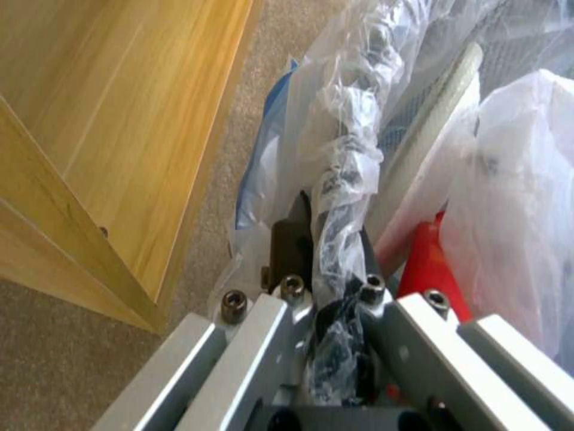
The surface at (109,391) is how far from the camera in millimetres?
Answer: Approx. 341 millimetres
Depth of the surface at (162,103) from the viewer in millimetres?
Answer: Approx. 368 millimetres
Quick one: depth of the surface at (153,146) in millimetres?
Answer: Approx. 346 millimetres
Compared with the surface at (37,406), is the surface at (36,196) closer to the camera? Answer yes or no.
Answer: Yes
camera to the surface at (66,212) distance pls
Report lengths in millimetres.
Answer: Approx. 115 millimetres
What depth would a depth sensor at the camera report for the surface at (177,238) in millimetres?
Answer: Approx. 330 millimetres
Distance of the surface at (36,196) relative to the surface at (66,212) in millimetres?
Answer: Approx. 16 millimetres
